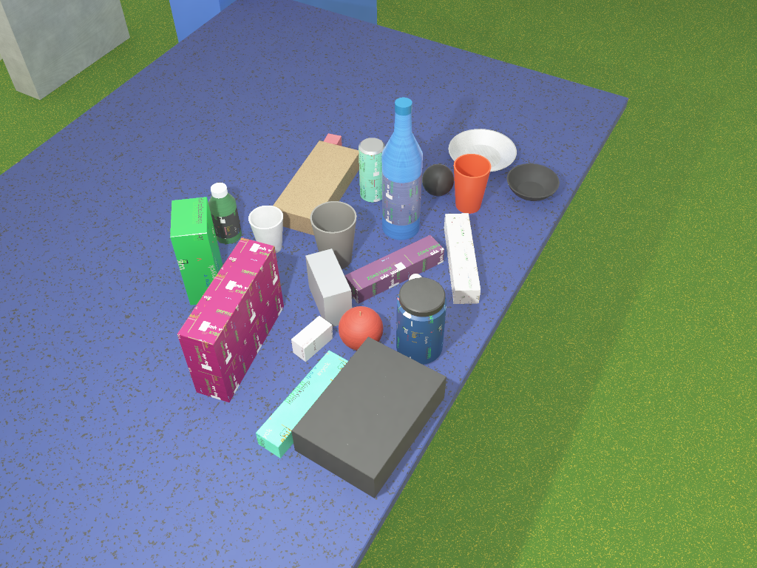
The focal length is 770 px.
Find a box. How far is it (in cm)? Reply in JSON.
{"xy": [312, 339], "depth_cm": 131.9}
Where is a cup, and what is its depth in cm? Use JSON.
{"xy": [470, 186], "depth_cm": 151.3}
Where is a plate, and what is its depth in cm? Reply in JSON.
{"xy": [484, 146], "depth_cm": 171.8}
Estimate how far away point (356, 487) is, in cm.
117.9
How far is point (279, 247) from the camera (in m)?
1.503
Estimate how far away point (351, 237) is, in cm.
142.3
